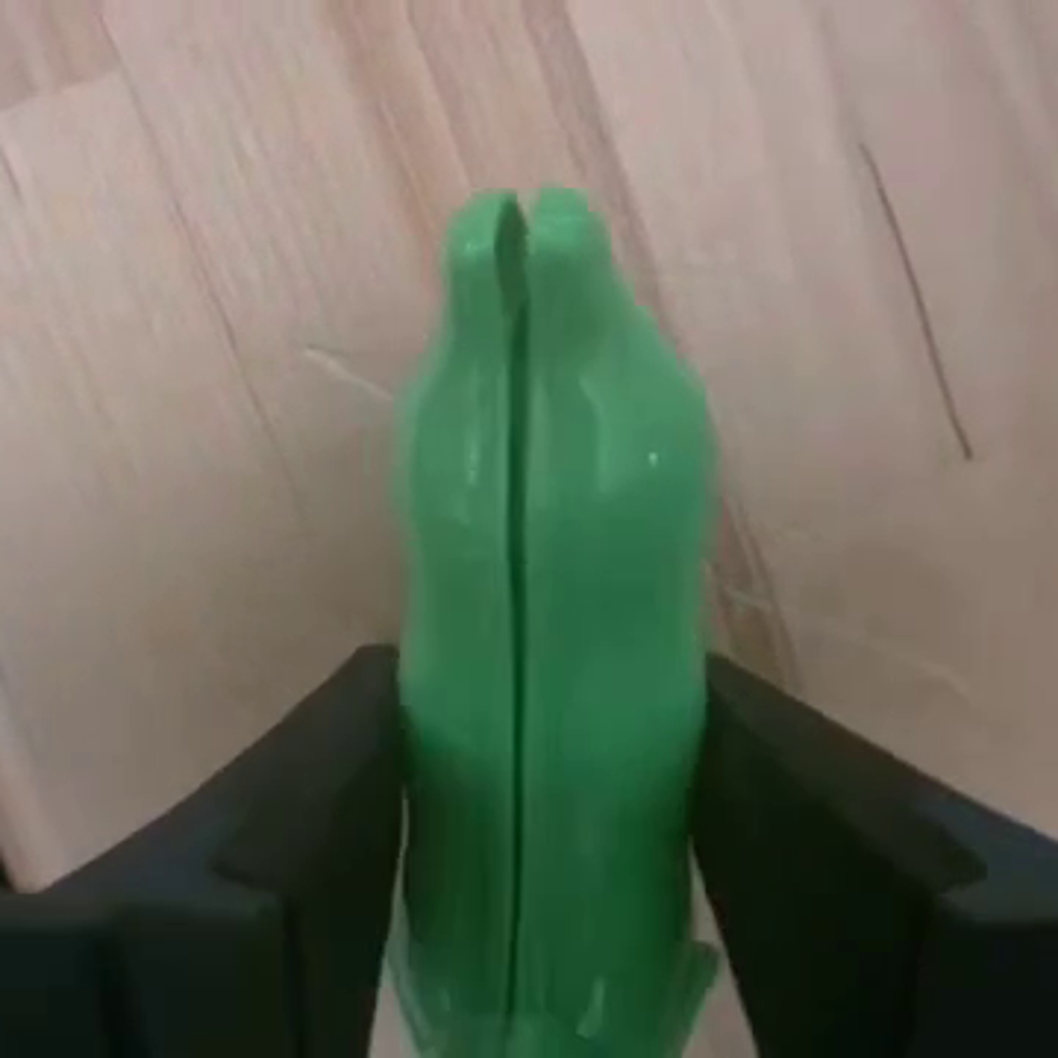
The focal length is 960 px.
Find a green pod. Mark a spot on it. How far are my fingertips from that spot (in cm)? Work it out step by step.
Where the fingertips would meet: at (559, 685), depth ≈ 10.9 cm
Green pod: at (559, 456), depth ≈ 8.3 cm
Ahead = object depth - fingertip depth = 8.3 - 10.9 = -2.6 cm
Right of the fingertips ≈ -0.2 cm
Down from the fingertips ≈ -2.4 cm
Total distance = sqrt(ahead^2 + right^2 + down^2) = sqrt((-2.6)^2 + (-0.2)^2 + (-2.4)^2) = 3.5 cm
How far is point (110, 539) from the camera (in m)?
0.101
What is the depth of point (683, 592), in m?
0.087
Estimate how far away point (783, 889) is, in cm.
7.9
